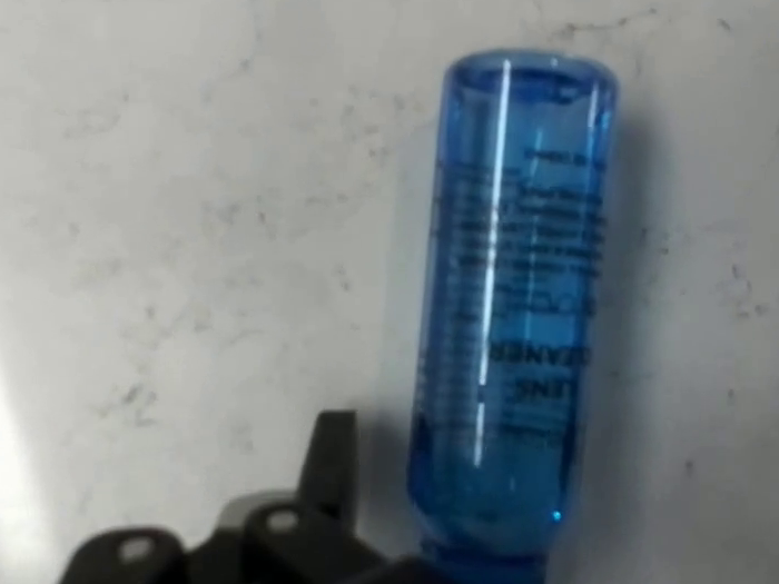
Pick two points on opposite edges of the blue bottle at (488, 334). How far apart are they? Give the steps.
Actual size: about 3.0 cm
Opposite edges: (422, 328), (589, 343)
Size in the image = sqrt((589 - 422)^2 + (343 - 328)^2) = 168 px
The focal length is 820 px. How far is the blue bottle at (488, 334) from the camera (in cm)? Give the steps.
Distance from the camera = focal length * actual size / size in the image = 820 * 3.0 / 168 = 14.6 cm
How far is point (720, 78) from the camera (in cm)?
16.6
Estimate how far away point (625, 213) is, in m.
0.166
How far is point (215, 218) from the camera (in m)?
0.158
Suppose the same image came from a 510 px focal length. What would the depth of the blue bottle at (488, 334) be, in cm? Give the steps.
Distance from the camera = focal length * actual size / size in the image = 510 * 3.0 / 168 = 9.1 cm
